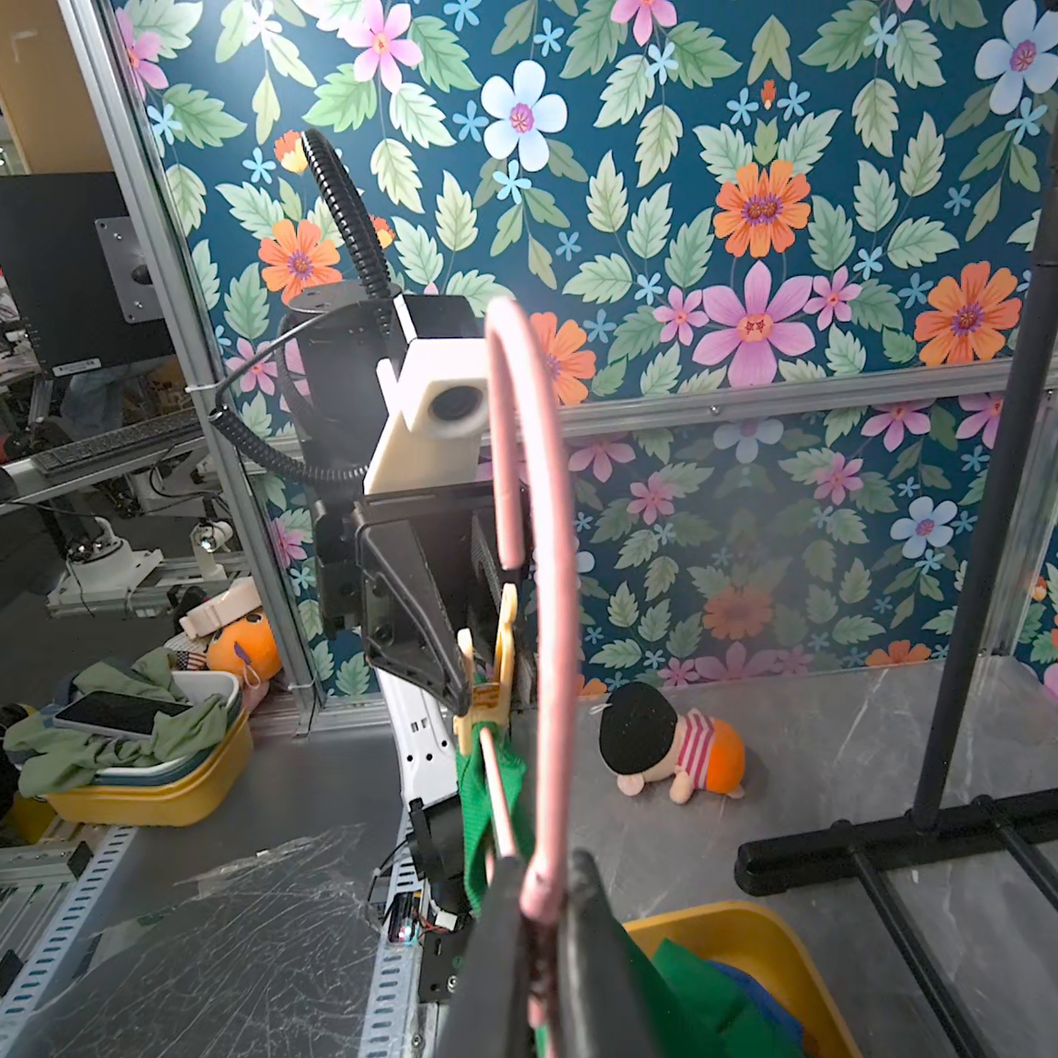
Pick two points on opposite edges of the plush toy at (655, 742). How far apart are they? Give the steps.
Actual span ≈ 16.9 cm
Edge pixels: (601, 733), (745, 757)
Apparent span = √((745 − 601)² + (757 − 733)²) = 146 px
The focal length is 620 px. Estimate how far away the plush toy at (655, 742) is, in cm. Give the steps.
Depth = focal length × actual span ÷ apparent span = 620 × 16.9 ÷ 146 = 71.8 cm
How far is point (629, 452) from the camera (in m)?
0.808
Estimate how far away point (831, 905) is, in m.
0.629
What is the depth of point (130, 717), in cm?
78.7
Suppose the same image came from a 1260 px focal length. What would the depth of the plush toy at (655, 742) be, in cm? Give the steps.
Depth = focal length × actual span ÷ apparent span = 1260 × 16.9 ÷ 146 = 145.8 cm
